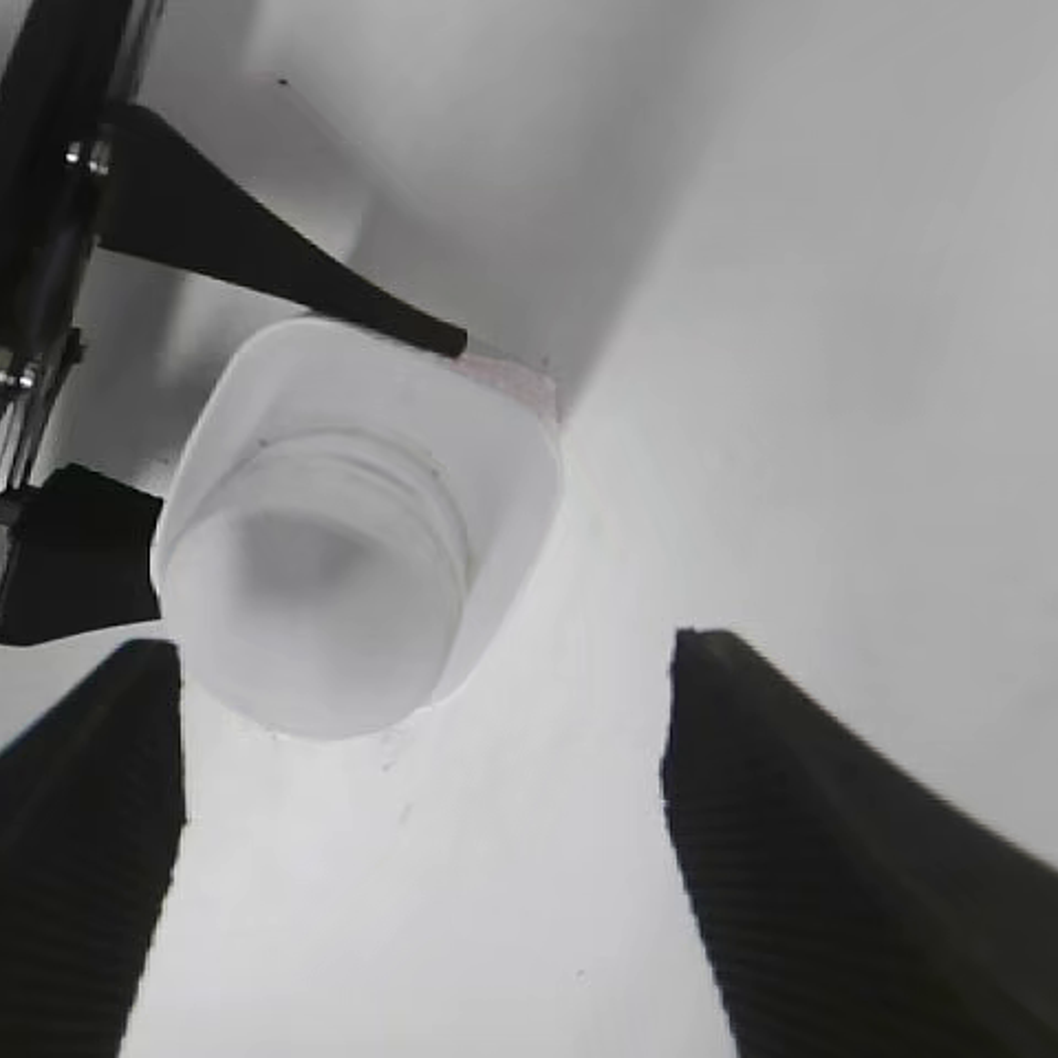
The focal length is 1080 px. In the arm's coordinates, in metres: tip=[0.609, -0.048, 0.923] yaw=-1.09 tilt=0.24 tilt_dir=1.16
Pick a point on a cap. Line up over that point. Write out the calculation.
Cap: pixel (320, 602)
Going straight down, the gripper lands at: (434, 690)
Error right in the image ≈ -0.014 m
Error up in the image ≈ 0.011 m
Image right, in the arm's axes = (cos(yaw), sin(yaw)) = (cos(-1.09), sin(-1.09)) = (0.462, -0.887)
Image up, in the arm's axes = (-sin(yaw), cos(yaw)) = (0.887, 0.462)
Move = error right * image right + error up * image up = -0.014 * (0.462, -0.887) + 0.011 * (0.887, 0.462) = (0.003, 0.018) m
Target = tip + move = (0.609, -0.048) + (0.003, 0.018) = (0.612, -0.030) m
Length of the move = sqrt(0.003^2 + 0.018^2) = 0.018 m
Lined up already (within 0.02 m)? 0.018 < 0.02, so yes
